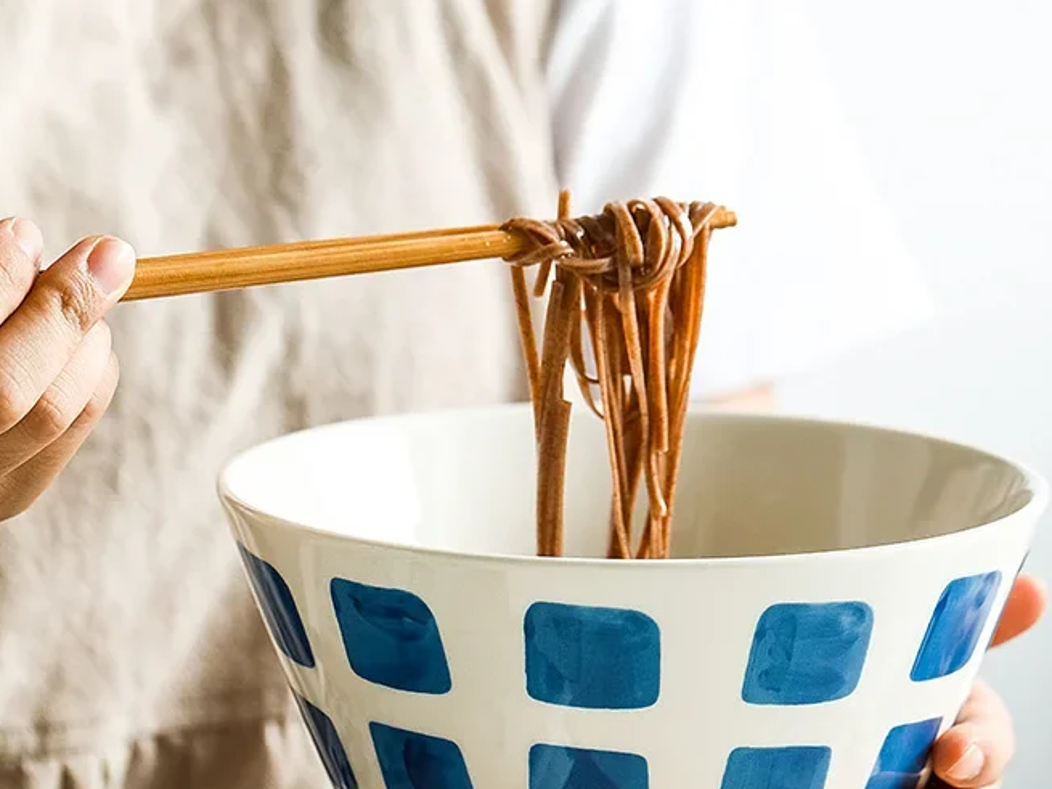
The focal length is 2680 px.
Planning a pinch grasp on the wooden chopsticks at (317, 259): how wide is it? Reply in plain English.
0.7 centimetres
Estimate the camera's range to the wooden chopsticks at (317, 259). Reply in plain English.
It's 59.5 centimetres away.
